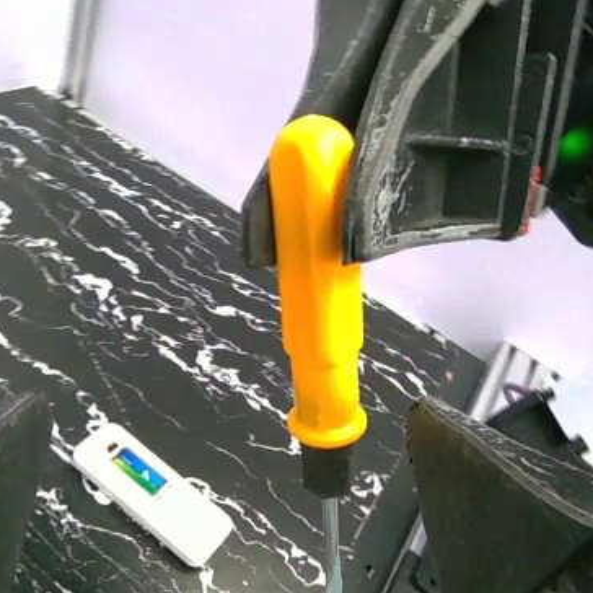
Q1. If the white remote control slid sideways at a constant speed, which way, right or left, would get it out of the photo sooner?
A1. left

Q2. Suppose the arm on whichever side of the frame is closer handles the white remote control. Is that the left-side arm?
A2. yes

